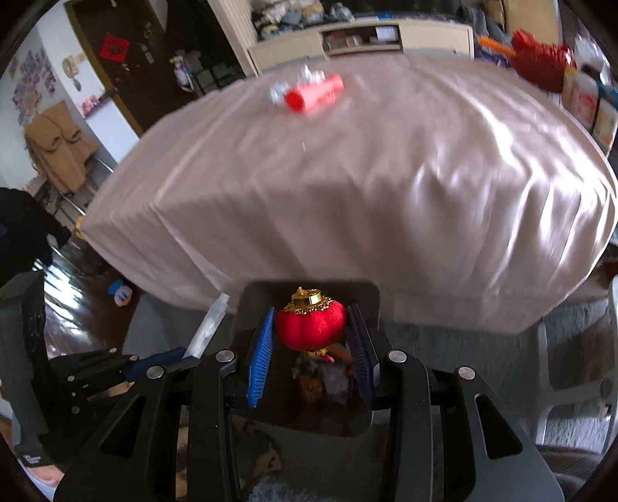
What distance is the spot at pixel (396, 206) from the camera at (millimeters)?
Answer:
About 183 mm.
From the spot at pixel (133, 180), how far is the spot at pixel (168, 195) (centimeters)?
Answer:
About 19.7 cm.
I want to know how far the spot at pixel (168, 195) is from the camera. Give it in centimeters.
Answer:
About 25.2 cm.
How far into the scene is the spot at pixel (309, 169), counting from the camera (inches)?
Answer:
About 7.6 in.
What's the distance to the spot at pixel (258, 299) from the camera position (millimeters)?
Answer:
About 342 mm.
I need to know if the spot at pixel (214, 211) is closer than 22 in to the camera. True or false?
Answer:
True.
